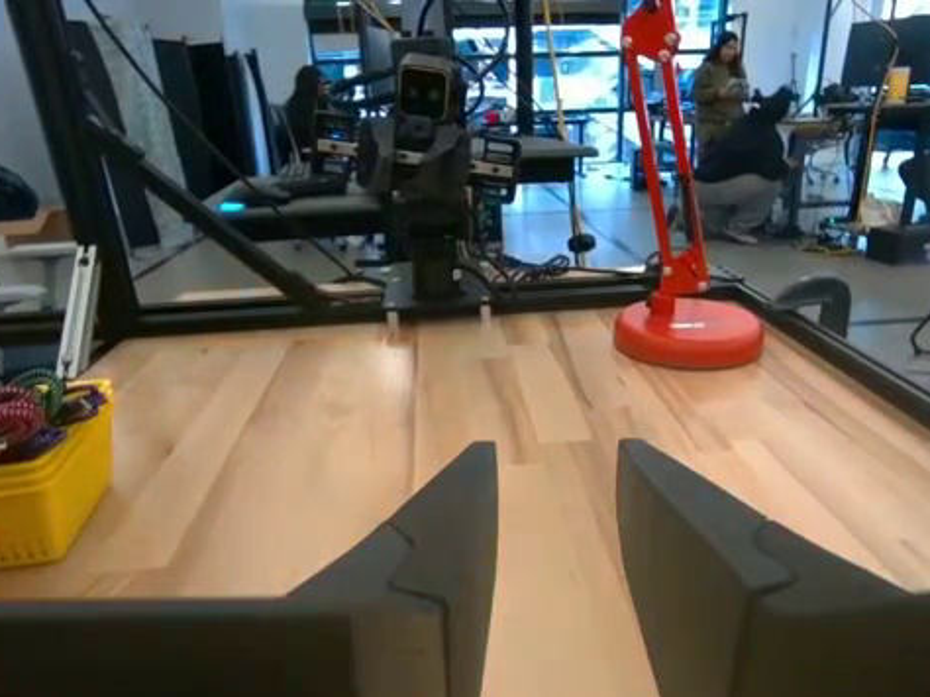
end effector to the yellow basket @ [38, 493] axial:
8 inches
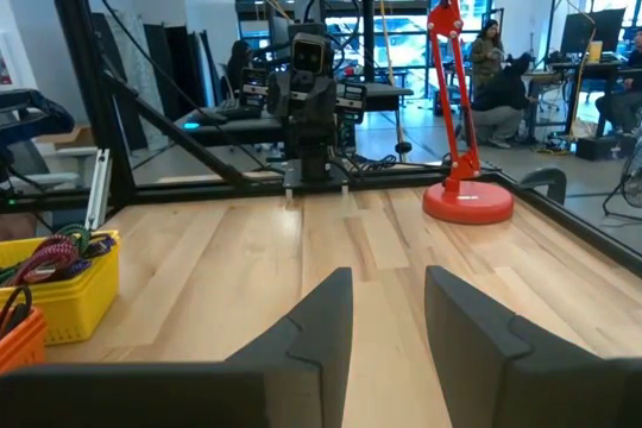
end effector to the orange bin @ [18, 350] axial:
5 inches
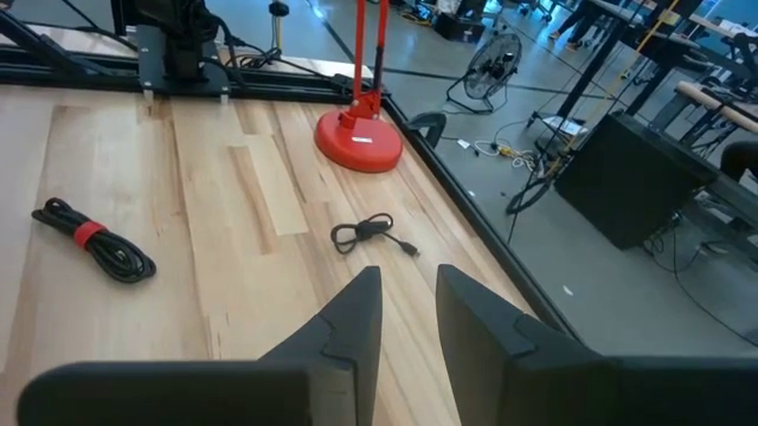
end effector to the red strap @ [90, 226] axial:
9 inches
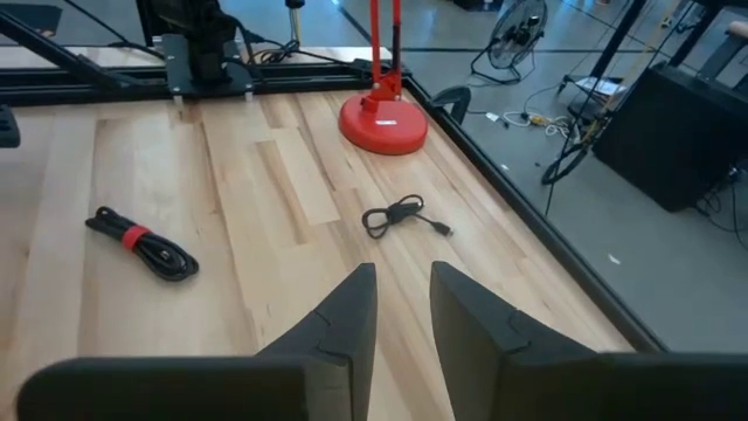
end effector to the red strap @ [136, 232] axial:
10 inches
